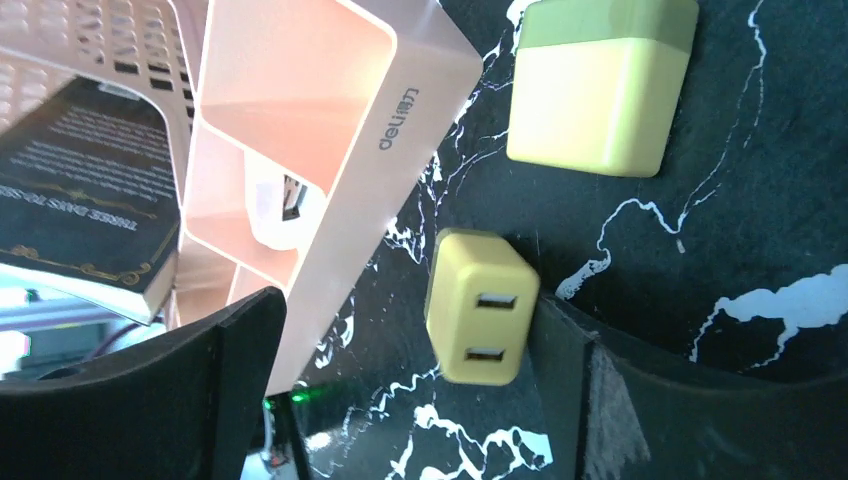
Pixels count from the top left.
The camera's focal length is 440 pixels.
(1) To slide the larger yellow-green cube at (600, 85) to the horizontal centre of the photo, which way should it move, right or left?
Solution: Left.
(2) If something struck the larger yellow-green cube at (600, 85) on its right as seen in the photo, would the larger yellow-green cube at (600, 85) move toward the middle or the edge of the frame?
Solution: The middle.
